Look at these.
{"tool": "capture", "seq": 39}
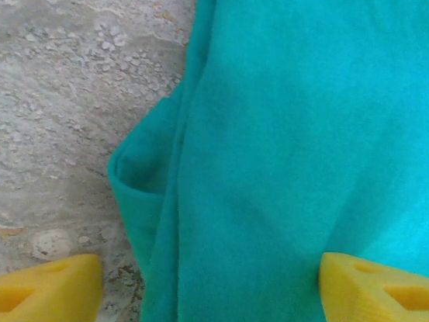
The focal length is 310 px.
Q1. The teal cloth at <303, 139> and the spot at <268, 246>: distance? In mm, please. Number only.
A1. 30

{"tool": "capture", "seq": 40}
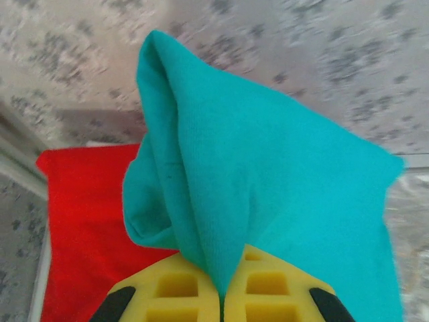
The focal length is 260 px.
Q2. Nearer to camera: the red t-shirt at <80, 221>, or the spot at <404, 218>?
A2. red t-shirt at <80, 221>

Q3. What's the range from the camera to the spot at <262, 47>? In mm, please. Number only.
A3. 196

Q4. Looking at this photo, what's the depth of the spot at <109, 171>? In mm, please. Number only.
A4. 226

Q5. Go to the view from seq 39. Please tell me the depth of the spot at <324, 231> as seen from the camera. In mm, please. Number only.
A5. 90

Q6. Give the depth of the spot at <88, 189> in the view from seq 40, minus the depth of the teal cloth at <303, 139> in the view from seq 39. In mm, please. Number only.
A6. 140

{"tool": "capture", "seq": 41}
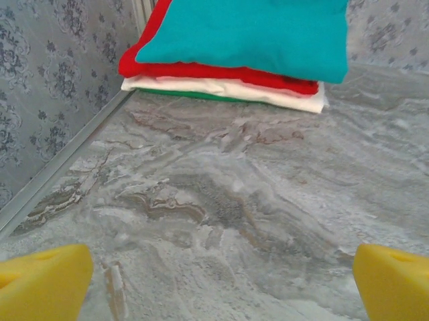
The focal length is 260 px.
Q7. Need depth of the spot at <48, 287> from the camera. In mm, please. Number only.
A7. 73

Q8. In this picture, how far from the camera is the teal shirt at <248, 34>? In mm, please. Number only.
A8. 288

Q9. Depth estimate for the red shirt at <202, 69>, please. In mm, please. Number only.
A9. 330

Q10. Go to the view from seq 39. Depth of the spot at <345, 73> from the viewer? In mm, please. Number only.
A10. 87

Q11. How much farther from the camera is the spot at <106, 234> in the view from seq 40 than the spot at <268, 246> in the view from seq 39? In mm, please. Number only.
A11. 142

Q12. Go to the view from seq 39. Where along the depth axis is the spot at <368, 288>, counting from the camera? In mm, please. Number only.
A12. 68

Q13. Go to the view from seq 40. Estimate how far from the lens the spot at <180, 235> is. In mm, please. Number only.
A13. 80

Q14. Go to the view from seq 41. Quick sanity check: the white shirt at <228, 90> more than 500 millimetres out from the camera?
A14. No.

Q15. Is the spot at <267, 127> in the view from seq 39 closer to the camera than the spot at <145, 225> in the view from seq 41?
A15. Yes.

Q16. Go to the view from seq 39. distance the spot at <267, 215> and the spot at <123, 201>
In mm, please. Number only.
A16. 39

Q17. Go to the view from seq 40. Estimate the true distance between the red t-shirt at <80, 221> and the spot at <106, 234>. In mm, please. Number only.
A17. 25

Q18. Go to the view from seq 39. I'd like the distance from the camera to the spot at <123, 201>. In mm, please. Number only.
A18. 81

